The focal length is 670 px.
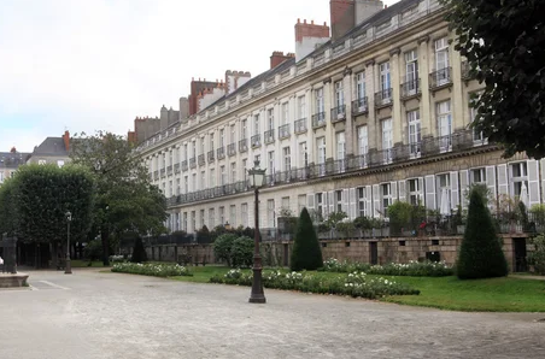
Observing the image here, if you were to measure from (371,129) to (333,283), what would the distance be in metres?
20.8

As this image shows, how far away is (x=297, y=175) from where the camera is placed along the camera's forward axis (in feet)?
155

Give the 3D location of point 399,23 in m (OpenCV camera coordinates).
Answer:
(6.93, -8.52, 37.16)

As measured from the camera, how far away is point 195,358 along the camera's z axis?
8985 mm

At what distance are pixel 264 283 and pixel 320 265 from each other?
766 centimetres

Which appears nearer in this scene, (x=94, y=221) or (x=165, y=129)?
(x=94, y=221)

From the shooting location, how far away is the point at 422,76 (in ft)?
117

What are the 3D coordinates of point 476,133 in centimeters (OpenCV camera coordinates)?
(255, -58, 855)

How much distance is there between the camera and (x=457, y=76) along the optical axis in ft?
109

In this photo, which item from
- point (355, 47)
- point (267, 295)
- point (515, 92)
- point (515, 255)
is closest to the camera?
point (515, 92)

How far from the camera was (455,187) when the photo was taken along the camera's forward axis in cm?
3319

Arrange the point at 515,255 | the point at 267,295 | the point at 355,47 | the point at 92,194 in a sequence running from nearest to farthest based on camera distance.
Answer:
the point at 267,295, the point at 515,255, the point at 355,47, the point at 92,194

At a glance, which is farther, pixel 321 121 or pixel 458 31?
pixel 321 121

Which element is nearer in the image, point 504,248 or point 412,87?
point 504,248

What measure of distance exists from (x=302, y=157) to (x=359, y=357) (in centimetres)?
3863

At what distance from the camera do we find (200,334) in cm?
1133

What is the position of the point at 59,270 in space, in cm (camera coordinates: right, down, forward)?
(-1479, 633, 4627)

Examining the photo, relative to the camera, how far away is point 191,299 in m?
18.5

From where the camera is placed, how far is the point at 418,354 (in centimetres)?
907

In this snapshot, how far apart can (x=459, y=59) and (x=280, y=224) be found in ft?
56.8

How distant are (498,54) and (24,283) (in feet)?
68.6

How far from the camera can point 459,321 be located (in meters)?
13.1

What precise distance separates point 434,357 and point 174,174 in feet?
209
